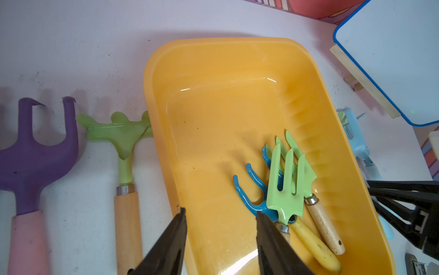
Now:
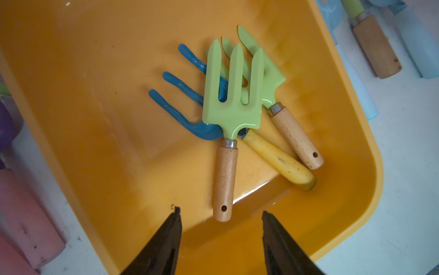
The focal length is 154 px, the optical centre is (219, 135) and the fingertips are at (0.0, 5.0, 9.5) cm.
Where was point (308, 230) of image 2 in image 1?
out of view
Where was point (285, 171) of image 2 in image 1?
[321, 256]
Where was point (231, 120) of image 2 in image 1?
[285, 208]
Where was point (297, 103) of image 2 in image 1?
[324, 195]
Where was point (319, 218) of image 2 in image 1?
out of view
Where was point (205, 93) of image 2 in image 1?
[269, 182]
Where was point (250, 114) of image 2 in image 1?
[297, 203]
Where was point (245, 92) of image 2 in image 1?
[293, 184]
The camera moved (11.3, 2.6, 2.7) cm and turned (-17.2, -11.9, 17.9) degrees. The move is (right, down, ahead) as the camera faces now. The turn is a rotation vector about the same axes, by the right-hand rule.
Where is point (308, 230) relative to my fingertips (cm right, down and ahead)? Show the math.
Same point in image 1: out of view, so can't triangulate
Depth by eye ≈ 15.7 cm
Right of the camera ≈ 9.0 cm
Down from the camera ≈ 9.1 cm
From the fingertips = (right, down, depth) - fingertips = (9.0, 9.1, 15.7) - (0.0, 5.0, 9.5) = (9.0, 4.1, 6.2) cm
Between the fingers? no
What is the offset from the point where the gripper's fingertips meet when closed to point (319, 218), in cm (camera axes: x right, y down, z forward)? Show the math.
Same point in image 1: out of view, so can't triangulate
Depth by eye ≈ 16.2 cm
Right of the camera ≈ 10.5 cm
Down from the camera ≈ 8.2 cm
From the fingertips = (right, down, depth) - fingertips = (10.5, 8.2, 16.2) - (0.0, 5.0, 9.5) = (10.5, 3.2, 6.7) cm
Between the fingers? no
